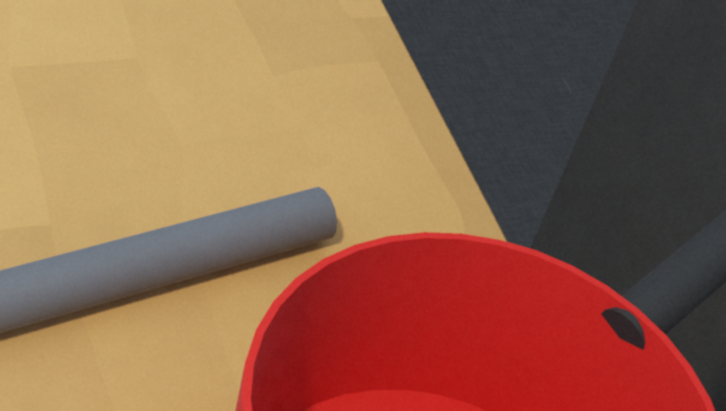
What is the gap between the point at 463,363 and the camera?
57.8 centimetres

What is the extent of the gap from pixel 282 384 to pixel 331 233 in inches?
4.37

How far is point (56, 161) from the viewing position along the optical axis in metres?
0.65

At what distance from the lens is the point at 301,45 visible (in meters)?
0.75

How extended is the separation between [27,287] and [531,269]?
0.20 meters

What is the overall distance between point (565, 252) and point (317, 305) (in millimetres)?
549

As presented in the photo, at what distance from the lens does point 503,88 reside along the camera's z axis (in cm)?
206.0

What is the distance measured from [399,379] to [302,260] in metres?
0.08

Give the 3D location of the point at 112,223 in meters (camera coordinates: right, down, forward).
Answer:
(-0.112, 0.008, 0.627)

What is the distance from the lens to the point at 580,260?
1024mm

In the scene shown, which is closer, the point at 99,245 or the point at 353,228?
the point at 99,245

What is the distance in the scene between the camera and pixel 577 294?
1.755 feet

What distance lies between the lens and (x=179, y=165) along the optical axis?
662mm

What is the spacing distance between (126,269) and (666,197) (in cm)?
44.9

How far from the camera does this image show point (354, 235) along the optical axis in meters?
0.65

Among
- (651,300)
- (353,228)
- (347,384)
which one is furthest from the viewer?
(353,228)

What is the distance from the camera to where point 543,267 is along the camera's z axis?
1.753 ft

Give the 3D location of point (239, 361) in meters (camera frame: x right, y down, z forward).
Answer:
(-0.052, 0.066, 0.588)

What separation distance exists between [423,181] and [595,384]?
0.17 m

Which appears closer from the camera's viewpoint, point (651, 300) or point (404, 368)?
point (651, 300)

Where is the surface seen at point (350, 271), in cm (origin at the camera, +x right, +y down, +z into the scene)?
(-0.5, 2.4, 52.1)

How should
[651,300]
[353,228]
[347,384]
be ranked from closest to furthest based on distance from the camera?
[651,300], [347,384], [353,228]
